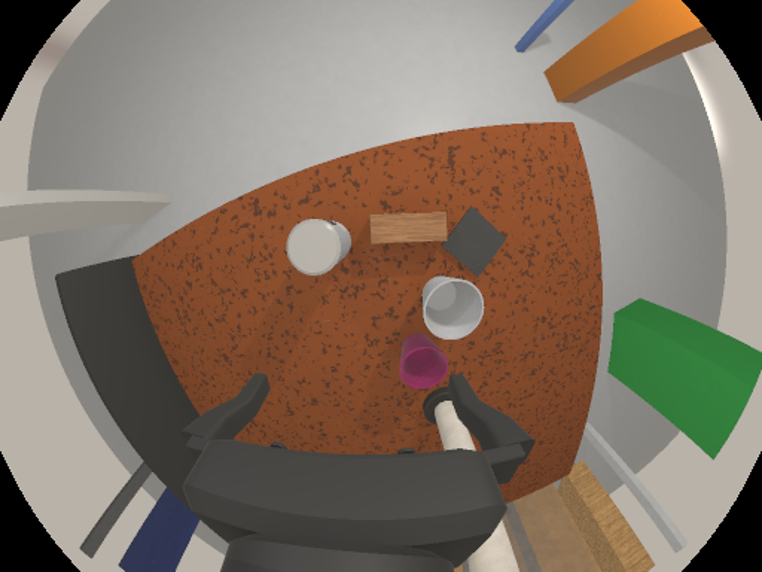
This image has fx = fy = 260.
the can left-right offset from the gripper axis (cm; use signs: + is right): -5.7
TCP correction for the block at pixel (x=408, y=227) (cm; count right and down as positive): (5.6, -5.6)
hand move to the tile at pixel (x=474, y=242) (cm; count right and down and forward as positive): (16.9, -3.4, 30.7)
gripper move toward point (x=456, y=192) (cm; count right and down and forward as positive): (13.9, -11.3, 31.8)
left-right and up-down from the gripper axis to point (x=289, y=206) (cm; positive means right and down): (-13.2, -9.2)
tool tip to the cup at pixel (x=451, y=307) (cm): 33.6
